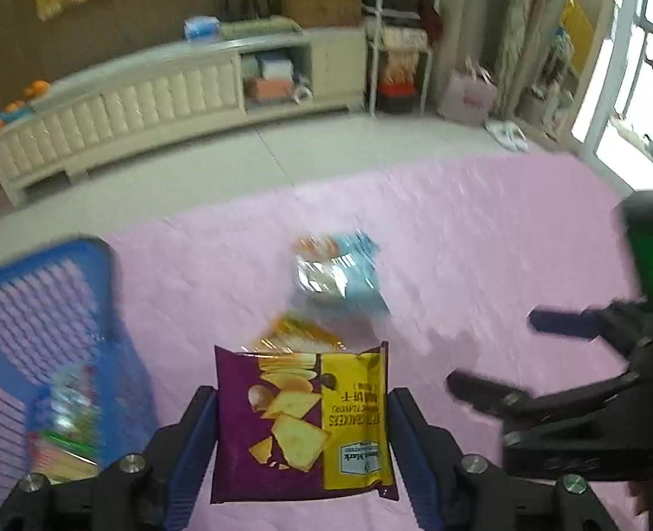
Please compare the spot at pixel (485, 348) and the spot at pixel (304, 480) and say which is nearer to the camera.
The spot at pixel (304, 480) is closest.
please estimate depth for the spot at pixel (47, 402)
Roughly is fine.
The camera is 0.23m from the spot at pixel (47, 402).
Camera distance of the spot at pixel (191, 89)? Roughly is fine.
I'd estimate 1.24m.
Depth to the spot at pixel (179, 166), please. Roughly is fine.
Approximately 1.28m.
what depth is the spot at pixel (253, 40) at
Roughly is fine.
Maybe 1.20m.
Checking: how far is the spot at pixel (499, 218) from my camera right now? Roughly is fine.
Estimated at 0.43m.
Report the point-to-point distance between the spot at pixel (253, 40) and the spot at pixel (304, 480). Roughly is fine.
1.49m
